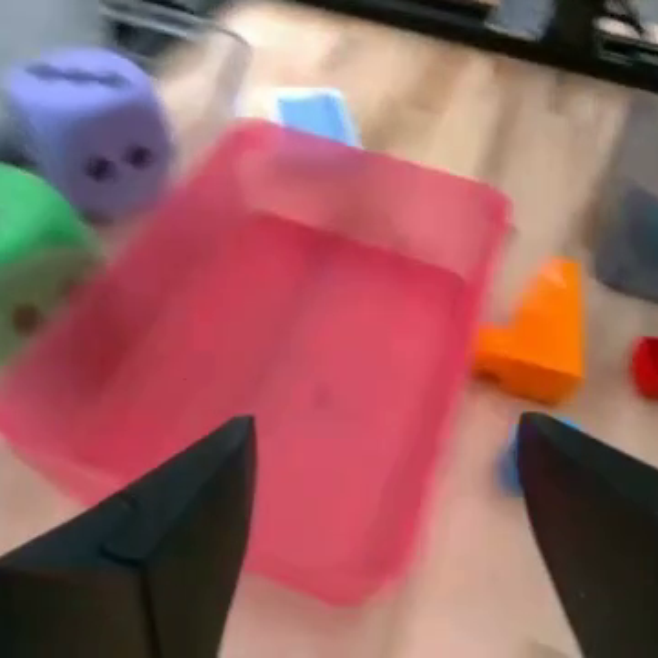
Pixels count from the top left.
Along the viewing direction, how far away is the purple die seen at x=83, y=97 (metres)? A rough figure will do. around 0.36 m
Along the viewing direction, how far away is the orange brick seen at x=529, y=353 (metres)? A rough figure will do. around 0.33 m
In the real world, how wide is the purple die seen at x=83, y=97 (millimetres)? around 88 mm
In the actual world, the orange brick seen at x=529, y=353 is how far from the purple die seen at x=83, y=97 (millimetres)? around 305 mm
